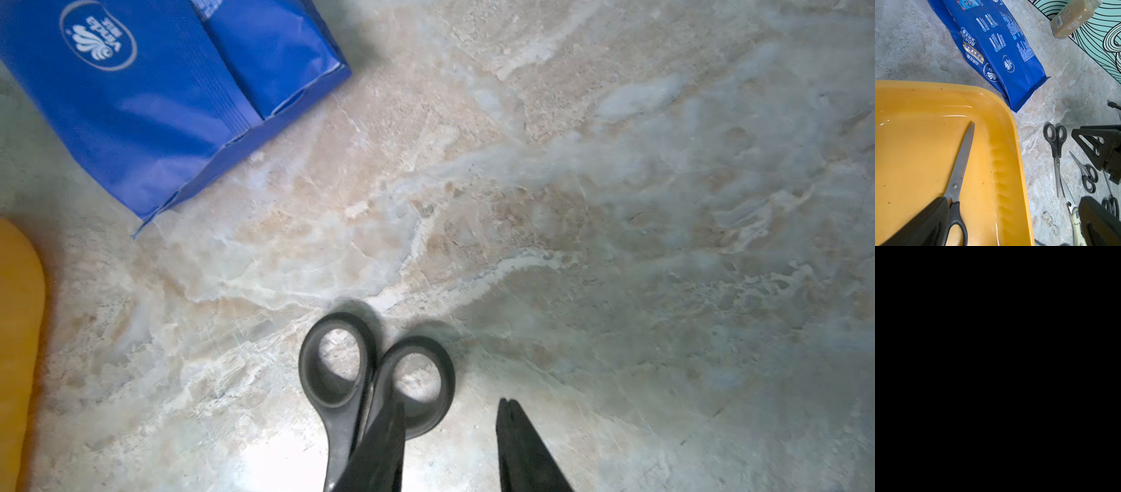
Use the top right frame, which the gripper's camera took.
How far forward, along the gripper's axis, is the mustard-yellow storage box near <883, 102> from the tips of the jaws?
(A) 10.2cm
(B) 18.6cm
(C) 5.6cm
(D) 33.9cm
(C) 5.6cm
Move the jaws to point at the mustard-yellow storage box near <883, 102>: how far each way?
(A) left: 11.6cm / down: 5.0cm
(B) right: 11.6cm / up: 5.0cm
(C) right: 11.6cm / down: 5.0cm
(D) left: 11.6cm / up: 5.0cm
(D) left: 11.6cm / up: 5.0cm
